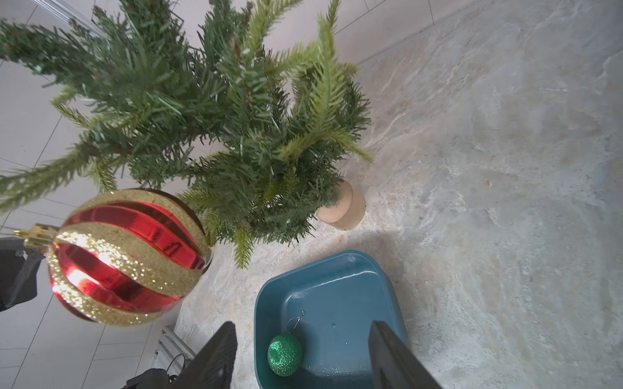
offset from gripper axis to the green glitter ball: 3.0 cm to the left, 26.5 cm down.
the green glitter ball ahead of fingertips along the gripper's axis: 15.8 cm.
